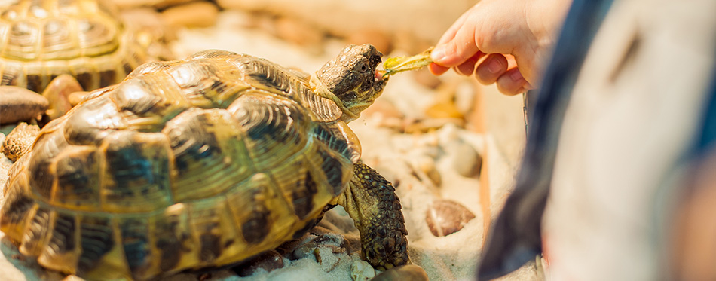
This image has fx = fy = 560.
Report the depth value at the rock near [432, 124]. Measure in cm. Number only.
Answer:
30.7
